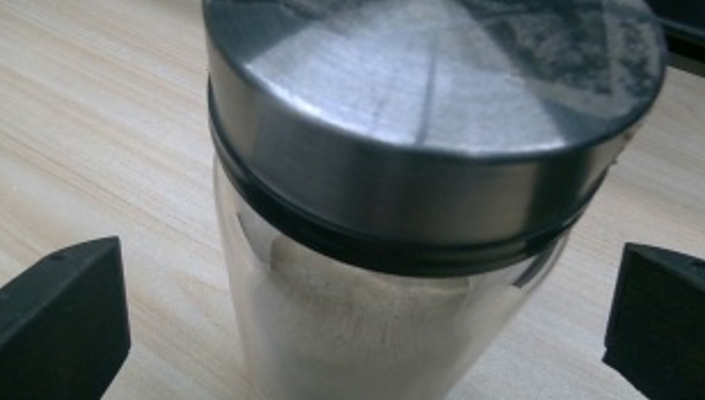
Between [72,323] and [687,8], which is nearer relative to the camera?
[72,323]

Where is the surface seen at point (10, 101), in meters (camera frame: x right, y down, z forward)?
(-0.139, -0.040, 0.194)

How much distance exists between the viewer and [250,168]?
0.059 m

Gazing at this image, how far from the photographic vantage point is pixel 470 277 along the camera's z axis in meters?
0.063

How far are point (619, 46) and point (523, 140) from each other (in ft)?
0.069

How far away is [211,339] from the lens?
5.61 inches

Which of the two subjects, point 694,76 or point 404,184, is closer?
point 404,184

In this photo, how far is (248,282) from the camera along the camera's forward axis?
8.3cm

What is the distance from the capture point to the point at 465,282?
64mm

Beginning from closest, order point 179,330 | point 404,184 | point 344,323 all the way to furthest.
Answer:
point 404,184 → point 344,323 → point 179,330

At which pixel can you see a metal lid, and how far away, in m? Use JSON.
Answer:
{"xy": [431, 74], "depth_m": 0.053}

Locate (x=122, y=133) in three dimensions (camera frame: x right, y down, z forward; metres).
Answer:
(-0.090, -0.026, 0.190)

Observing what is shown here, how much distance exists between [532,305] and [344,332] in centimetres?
10.4

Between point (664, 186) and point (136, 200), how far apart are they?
7.79 inches

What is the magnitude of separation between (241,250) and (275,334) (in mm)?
22

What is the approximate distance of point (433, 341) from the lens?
7.9 centimetres

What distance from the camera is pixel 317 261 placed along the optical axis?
63 millimetres

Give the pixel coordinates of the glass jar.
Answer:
(385, 325)

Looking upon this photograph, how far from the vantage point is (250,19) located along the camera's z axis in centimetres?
5.6
